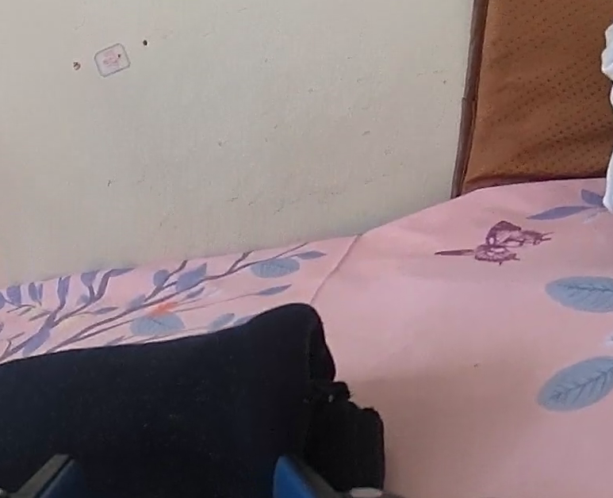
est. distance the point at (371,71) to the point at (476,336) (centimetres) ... 26
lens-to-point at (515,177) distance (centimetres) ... 42
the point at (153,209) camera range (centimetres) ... 56
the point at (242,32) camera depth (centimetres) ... 46
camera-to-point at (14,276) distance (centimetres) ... 65
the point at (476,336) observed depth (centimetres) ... 25
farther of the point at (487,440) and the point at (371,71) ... point at (371,71)
